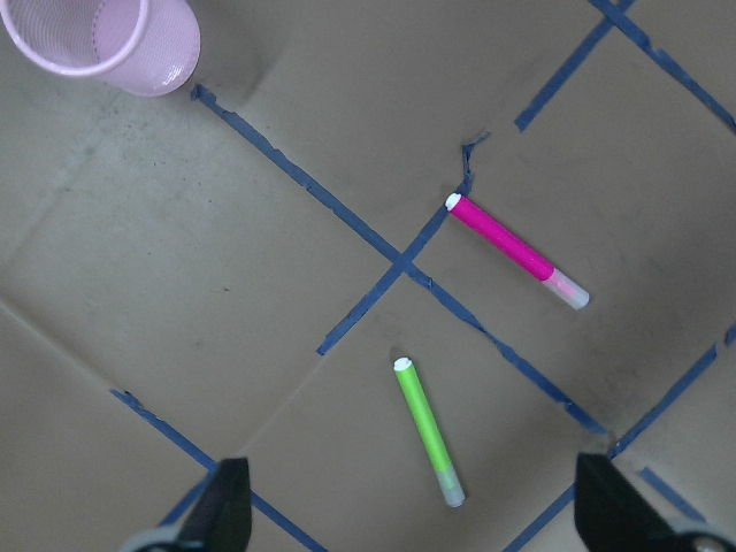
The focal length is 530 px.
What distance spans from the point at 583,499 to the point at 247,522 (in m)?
0.090

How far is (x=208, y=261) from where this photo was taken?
0.427 metres

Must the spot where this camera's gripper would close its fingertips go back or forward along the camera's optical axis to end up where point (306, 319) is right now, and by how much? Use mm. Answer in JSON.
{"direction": "forward", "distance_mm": 273}

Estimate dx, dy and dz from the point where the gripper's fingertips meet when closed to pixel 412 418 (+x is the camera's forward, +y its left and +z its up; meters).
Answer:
(0.284, -0.020, -0.061)

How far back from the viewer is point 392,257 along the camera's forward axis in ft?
1.386

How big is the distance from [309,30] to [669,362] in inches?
15.15

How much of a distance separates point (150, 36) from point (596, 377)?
406 millimetres

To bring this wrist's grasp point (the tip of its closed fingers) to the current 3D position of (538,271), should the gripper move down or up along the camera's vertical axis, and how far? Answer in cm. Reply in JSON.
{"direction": "up", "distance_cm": 6.0}

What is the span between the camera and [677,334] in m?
0.425

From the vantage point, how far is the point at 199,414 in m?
0.449

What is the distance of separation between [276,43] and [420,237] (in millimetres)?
183

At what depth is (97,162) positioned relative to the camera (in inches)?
16.43

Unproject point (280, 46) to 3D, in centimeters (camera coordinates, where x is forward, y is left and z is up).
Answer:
(39.9, 7.1, 17.0)

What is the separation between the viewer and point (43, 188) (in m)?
0.422

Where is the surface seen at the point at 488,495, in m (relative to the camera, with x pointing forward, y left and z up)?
(0.453, -0.097, -0.190)

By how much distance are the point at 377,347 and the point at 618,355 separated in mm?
195

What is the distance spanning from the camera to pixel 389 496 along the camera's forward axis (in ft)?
1.496

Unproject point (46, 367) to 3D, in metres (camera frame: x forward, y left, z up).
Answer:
(0.447, 0.277, -0.080)

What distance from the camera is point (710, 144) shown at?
0.400 metres

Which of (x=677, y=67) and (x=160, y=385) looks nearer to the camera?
(x=677, y=67)

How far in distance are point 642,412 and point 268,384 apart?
12.19 inches

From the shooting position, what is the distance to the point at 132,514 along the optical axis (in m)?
0.467

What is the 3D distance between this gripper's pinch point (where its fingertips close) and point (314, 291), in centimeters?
27.9

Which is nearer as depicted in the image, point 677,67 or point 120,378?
point 677,67

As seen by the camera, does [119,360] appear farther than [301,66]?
Yes
